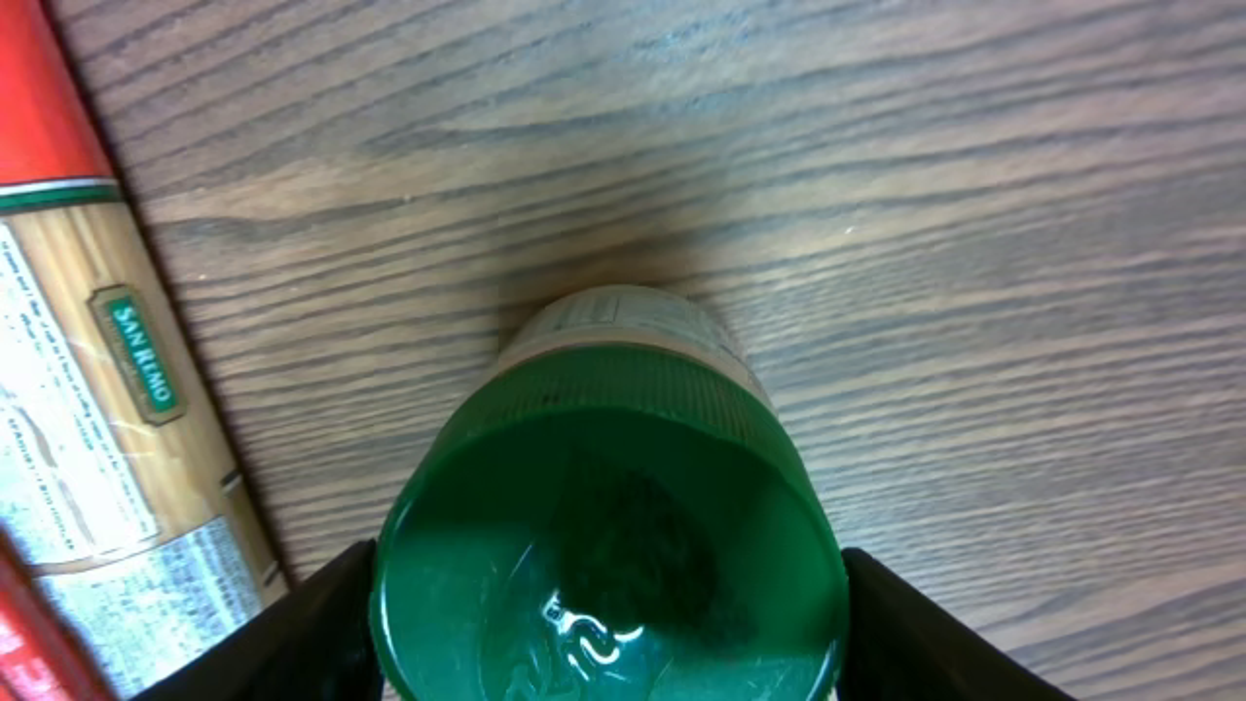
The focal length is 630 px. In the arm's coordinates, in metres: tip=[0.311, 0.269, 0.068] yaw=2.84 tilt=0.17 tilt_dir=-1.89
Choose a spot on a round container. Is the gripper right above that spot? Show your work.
Round container: pixel (612, 567)
Where the gripper would land: (616, 580)
Error right in the picture ~ -0.001 m
Error up in the picture ~ 0.012 m
Picture right, in the arm's axes = (cos(yaw), sin(yaw)) = (cos(2.84), sin(2.84)) = (-0.955, 0.297)
Picture up, in the arm's axes = (-sin(yaw), cos(yaw)) = (-0.297, -0.955)
Move = error right * picture right + error up * picture up = -0.001 * (-0.955, 0.297) + 0.012 * (-0.297, -0.955) = (-0.003, -0.012) m
Goal = tip + move = (0.311, 0.269) + (-0.003, -0.012) = (0.308, 0.257) m
Length of the move = sqrt((-0.003)**2 + (-0.012)**2) = 0.012 m
Lined up (within 0.02 m)? 0.012 < 0.02, so yes
